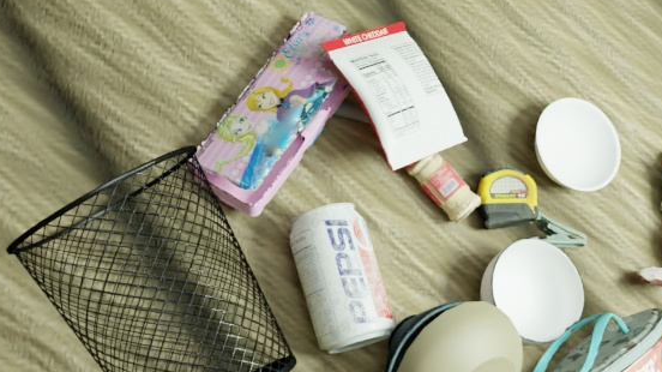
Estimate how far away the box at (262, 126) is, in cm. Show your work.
Edge pixels: (345, 27), (216, 195)
Physical size ≈ 21.3 cm
Size in pixels = √((345 − 216)² + (195 − 27)²) = 212 px
Focal length ≈ 1100 px
Depth = focal length × physical size ÷ size in pixels = 1100 × 21.3 ÷ 212 = 110.5 cm
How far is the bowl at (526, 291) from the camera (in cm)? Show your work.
Edge pixels: (498, 252), (572, 324)
Physical size ≈ 11.1 cm
Size in pixels = √((572 − 498)² + (324 − 252)²) = 103 px
Depth = focal length × physical size ÷ size in pixels = 1100 × 11.1 ÷ 103 = 118.5 cm
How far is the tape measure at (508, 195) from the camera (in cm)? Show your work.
Edge pixels: (477, 193), (537, 193)
Physical size ≈ 6.7 cm
Size in pixels = 537 − 477 = 60 px
Depth = focal length × physical size ÷ size in pixels = 1100 × 6.7 ÷ 60 = 122.8 cm
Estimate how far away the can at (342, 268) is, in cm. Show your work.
Edge pixels: (317, 207), (359, 348)
Physical size ≈ 14.7 cm
Size in pixels = √((359 − 317)² + (348 − 207)²) = 147 px
Depth = focal length × physical size ÷ size in pixels = 1100 × 14.7 ÷ 147 = 110.0 cm
